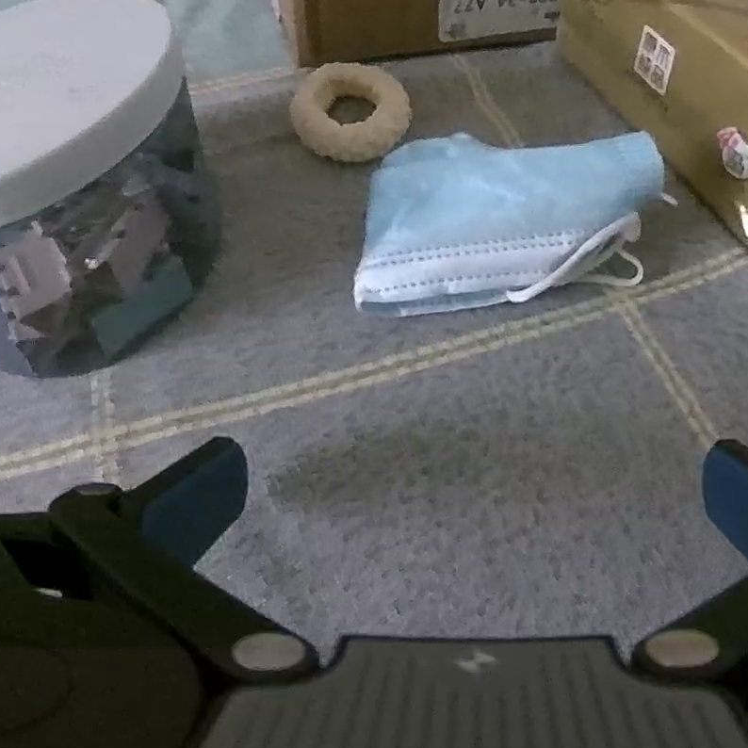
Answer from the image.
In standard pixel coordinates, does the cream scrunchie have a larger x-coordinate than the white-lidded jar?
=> Yes.
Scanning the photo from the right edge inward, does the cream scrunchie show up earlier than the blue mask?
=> No.
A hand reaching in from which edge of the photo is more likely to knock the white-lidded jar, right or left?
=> Left.
